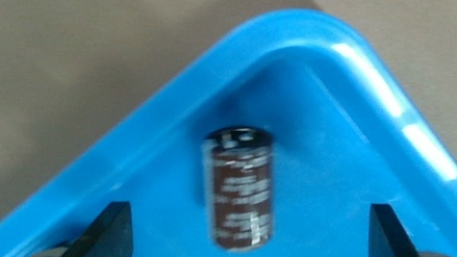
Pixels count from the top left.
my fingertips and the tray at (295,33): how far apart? 3.2 inches.
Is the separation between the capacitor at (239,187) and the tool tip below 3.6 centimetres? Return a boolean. True
